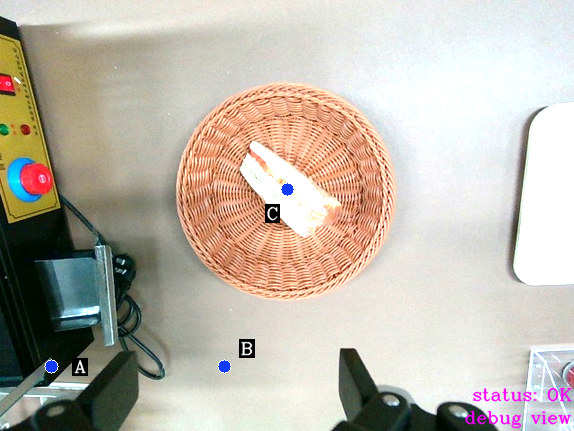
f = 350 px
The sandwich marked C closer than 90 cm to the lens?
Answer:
Yes
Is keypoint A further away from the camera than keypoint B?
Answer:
No
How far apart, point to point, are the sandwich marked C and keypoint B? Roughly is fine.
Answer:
The sandwich marked C and keypoint B are 36 cm apart.
